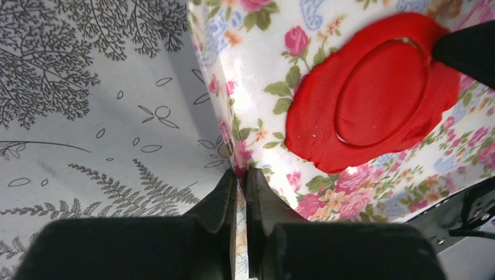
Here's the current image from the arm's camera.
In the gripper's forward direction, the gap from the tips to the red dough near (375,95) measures 3.4 cm.
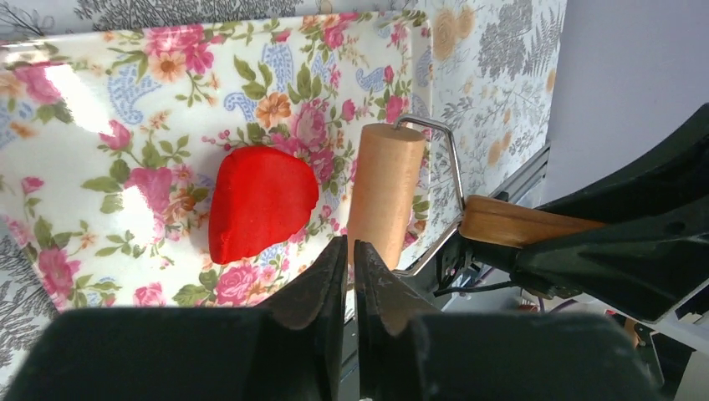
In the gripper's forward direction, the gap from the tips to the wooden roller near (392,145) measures 7.5 cm.
